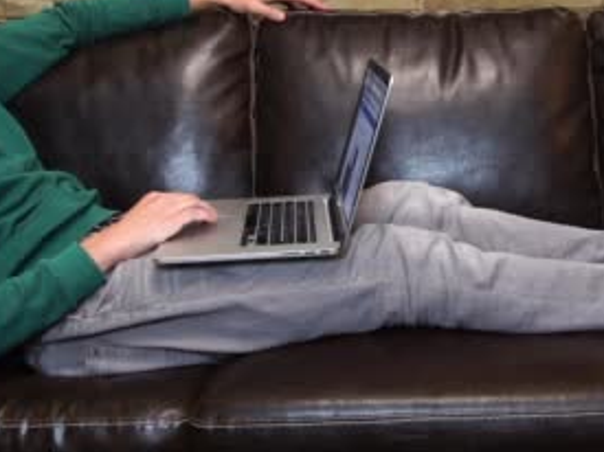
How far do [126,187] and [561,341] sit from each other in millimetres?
828

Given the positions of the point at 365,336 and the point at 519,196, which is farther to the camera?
the point at 519,196

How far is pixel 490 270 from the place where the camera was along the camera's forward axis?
134 cm

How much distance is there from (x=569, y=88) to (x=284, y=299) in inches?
29.4

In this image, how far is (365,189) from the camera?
1.65m

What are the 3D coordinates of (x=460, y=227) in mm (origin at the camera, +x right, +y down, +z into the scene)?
(253, 2, 1511)

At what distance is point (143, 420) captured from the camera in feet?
4.04

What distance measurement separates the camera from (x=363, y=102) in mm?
1568

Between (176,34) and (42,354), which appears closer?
(42,354)

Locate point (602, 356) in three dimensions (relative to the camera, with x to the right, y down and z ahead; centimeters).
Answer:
(41, 18, 126)

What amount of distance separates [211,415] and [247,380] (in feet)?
0.23

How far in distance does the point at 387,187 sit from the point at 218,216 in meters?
0.28

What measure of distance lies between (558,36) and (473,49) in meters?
0.17

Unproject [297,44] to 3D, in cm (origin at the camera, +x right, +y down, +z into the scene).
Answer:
(-1, -34, 178)

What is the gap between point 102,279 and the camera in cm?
132

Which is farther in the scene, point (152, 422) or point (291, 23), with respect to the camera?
point (291, 23)

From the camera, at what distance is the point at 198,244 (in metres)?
1.39

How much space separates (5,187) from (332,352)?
55 cm

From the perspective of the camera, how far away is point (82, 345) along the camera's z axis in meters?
1.35

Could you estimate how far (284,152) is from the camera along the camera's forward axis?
1750 millimetres

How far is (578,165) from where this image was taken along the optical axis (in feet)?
5.60
